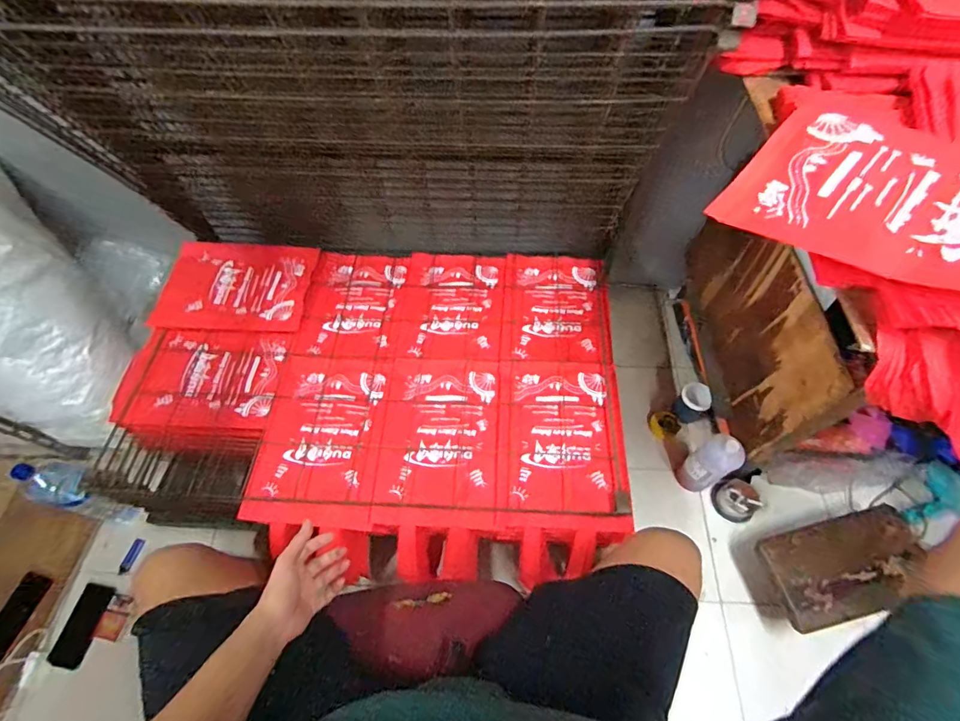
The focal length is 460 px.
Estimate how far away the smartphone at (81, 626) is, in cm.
109.9
